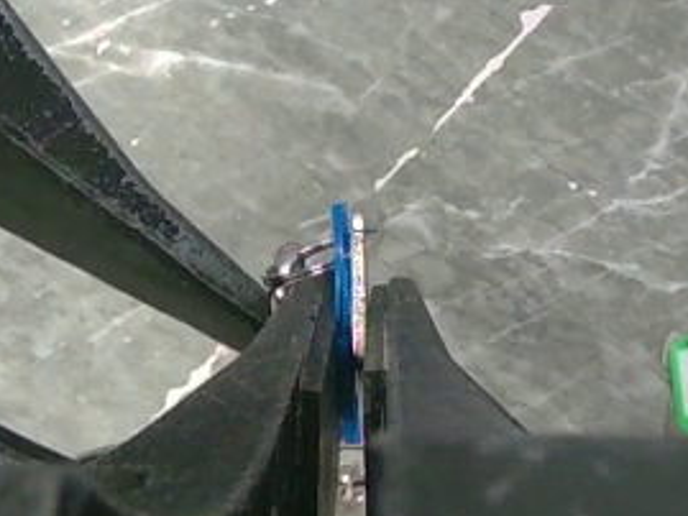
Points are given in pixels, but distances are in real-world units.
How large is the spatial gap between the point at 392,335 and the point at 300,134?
36.3 centimetres

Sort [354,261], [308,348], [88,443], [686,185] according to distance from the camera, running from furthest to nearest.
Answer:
[686,185] > [88,443] > [354,261] > [308,348]

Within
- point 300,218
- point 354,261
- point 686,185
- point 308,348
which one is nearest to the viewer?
point 308,348

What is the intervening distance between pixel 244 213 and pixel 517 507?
16.79 inches

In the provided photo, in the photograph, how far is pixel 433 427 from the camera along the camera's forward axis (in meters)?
0.088

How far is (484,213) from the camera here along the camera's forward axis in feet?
1.573

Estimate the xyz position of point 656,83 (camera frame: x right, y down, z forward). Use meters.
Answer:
(0.164, -0.092, 0.516)

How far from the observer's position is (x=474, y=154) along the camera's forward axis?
48.5 cm

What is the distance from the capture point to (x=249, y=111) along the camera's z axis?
0.468 metres

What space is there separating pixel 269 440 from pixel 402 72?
41.7 centimetres

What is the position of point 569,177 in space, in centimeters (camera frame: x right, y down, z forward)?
(11.2, -4.0, 49.3)

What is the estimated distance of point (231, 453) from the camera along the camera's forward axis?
83 mm

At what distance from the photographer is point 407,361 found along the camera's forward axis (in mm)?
106

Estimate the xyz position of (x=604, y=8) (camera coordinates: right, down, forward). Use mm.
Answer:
(139, -133, 520)

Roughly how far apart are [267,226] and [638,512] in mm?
427

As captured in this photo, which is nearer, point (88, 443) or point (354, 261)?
point (354, 261)

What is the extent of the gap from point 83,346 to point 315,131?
0.142m

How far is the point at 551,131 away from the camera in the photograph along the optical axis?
49.7 centimetres

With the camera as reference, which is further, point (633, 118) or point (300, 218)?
point (633, 118)

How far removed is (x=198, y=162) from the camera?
45.8 centimetres

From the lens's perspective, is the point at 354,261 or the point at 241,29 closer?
the point at 354,261

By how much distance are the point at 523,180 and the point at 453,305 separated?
0.074 metres

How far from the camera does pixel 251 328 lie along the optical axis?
159 mm
